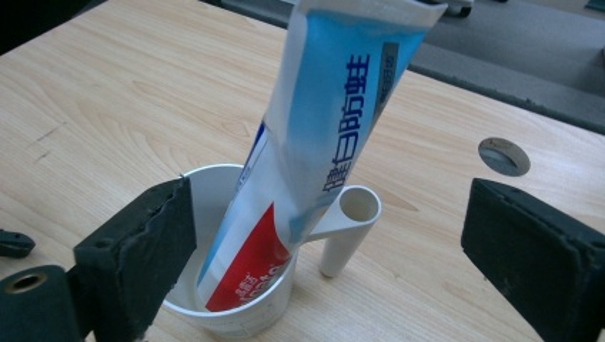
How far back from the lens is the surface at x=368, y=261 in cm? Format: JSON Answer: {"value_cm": 23.7}
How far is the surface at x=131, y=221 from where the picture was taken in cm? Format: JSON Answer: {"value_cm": 6.8}
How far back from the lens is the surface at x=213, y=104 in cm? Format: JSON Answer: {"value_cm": 32.7}
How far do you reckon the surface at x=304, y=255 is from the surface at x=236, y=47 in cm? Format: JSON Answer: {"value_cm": 28.2}
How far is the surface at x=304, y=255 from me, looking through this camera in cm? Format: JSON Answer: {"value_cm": 23.7}
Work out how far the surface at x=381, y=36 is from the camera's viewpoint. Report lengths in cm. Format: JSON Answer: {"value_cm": 7.9}
